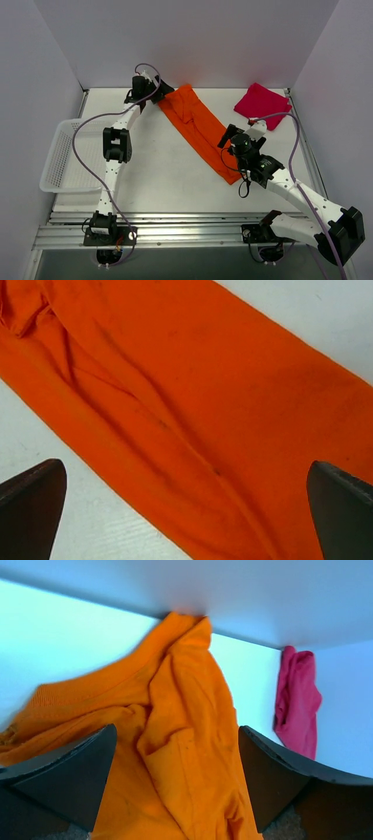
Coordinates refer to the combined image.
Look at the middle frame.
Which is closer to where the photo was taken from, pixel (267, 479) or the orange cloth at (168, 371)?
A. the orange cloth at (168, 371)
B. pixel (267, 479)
B
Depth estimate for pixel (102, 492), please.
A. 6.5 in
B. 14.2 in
B
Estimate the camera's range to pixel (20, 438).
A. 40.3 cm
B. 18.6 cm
A
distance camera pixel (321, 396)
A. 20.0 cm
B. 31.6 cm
B
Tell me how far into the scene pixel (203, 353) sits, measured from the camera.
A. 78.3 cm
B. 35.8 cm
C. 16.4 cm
B
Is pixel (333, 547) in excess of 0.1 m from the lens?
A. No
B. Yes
B
